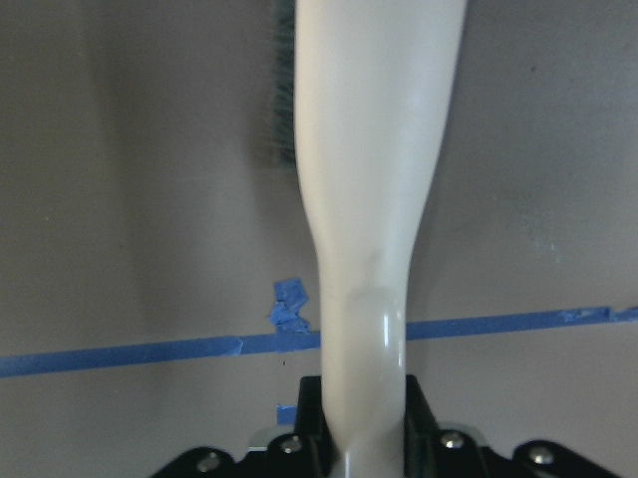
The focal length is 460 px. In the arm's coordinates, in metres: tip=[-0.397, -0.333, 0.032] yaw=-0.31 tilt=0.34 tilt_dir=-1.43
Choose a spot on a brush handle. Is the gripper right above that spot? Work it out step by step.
Brush handle: at (375, 60)
Where the gripper would land: (334, 332)
Offset right in the image ≈ -0.002 m
Offset up in the image ≈ 0.113 m
Image right, in the arm's axes = (cos(yaw), sin(yaw)) = (cos(-0.31), sin(-0.31)) = (0.952, -0.305)
Image up, in the arm's axes = (-sin(yaw), cos(yaw)) = (0.305, 0.952)
Move = offset right * image right + offset up * image up = -0.002 * (0.952, -0.305) + 0.113 * (0.305, 0.952) = (0.033, 0.108) m
Target = tip + move = (-0.397, -0.333) + (0.033, 0.108) = (-0.364, -0.225) m
Length of the move = sqrt(0.033^2 + 0.108^2) = 0.113 m
Lined up (within 0.02 m)? 0.113 >= 0.02, so no
